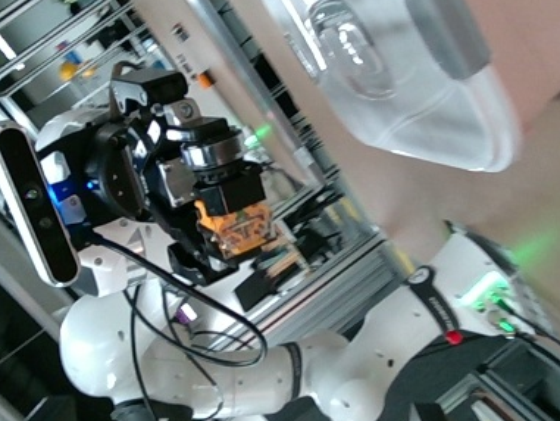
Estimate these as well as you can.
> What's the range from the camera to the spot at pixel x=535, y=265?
Depth: 85.6 cm.
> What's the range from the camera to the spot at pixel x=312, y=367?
Depth: 99.8 cm.
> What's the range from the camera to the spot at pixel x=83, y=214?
Depth: 36.0 cm.
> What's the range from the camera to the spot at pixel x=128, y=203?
Depth: 35.4 cm.
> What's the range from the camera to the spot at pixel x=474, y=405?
Depth: 195.0 cm.
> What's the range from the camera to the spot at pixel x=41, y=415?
Depth: 13.6 cm.
